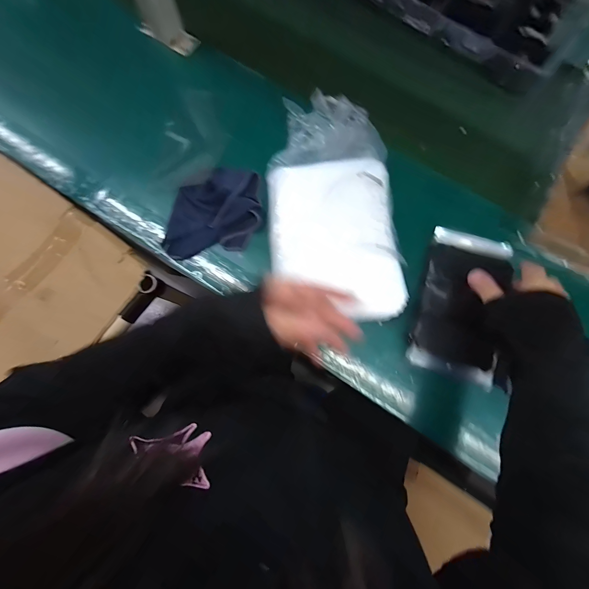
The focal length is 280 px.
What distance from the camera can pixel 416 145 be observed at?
0.52 meters

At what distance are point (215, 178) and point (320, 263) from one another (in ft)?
0.66

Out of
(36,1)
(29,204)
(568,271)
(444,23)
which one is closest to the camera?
(568,271)

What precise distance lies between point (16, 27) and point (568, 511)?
116.0 centimetres

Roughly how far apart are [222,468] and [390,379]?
9.69 inches

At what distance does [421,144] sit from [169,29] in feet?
1.55

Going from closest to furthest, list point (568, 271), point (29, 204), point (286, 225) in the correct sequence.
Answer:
point (286, 225), point (568, 271), point (29, 204)

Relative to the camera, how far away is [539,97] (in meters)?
0.45

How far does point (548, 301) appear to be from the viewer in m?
0.32

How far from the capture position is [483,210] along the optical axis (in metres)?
0.48

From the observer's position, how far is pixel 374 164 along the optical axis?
393 millimetres

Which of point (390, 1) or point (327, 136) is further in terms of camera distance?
point (390, 1)

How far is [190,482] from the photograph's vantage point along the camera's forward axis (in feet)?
0.61

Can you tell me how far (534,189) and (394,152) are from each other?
23.4cm

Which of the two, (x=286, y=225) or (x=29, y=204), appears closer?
(x=286, y=225)

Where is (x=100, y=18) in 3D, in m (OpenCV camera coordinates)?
(-0.475, -0.677, 0.677)

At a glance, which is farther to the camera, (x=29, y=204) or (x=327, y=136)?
(x=29, y=204)

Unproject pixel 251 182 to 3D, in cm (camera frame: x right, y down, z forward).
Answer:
(-6.5, -16.8, 41.6)

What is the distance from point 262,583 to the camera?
15.4cm

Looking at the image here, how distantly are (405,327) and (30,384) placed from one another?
425 millimetres

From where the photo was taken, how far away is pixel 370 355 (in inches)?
14.99

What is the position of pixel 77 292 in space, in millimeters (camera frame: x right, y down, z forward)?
(-360, -4, 459)

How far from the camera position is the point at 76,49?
68.6 centimetres
